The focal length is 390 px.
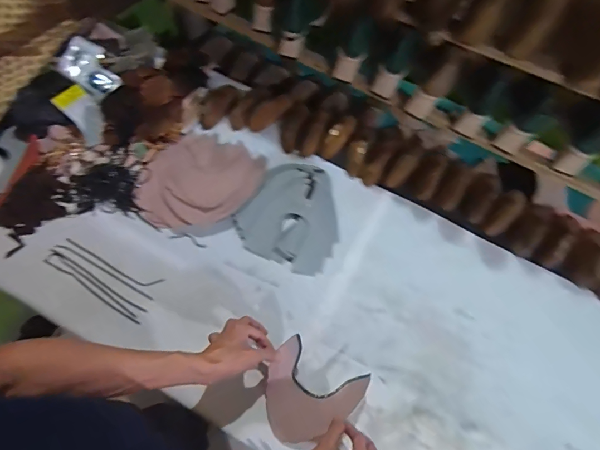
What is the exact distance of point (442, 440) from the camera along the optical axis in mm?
671

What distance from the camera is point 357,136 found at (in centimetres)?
95.5

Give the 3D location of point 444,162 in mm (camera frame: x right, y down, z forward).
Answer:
(317, -139, 885)

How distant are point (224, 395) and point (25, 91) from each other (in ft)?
2.576

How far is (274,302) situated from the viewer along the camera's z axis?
0.762 metres

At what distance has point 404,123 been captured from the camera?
45.72 inches

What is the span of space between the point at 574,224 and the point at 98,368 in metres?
0.918

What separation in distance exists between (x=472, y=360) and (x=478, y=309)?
97 mm

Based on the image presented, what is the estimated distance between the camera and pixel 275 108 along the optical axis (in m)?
0.944

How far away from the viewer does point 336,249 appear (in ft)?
2.650

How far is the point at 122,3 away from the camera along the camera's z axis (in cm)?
105.6

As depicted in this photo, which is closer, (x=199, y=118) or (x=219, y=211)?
(x=219, y=211)

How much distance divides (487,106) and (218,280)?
650mm

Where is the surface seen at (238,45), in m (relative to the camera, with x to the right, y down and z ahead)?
(-0.192, -0.552, 1.183)

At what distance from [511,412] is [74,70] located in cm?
116.6

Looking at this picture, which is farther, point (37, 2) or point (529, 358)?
point (37, 2)

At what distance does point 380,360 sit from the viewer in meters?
0.724

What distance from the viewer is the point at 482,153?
1.100 meters

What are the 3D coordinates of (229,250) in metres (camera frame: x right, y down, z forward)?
(-0.145, 0.052, 0.787)

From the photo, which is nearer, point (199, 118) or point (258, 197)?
point (258, 197)

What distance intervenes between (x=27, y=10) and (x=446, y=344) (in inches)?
45.75
